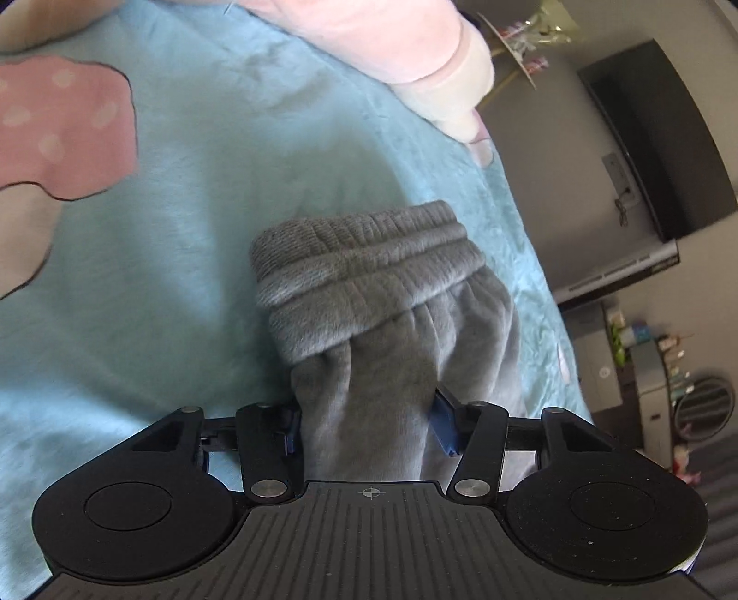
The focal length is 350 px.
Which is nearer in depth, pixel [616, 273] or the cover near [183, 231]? The cover near [183, 231].
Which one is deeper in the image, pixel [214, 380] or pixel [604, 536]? Pixel [214, 380].
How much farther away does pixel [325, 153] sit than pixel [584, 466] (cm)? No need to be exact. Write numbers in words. Fourteen centimetres.
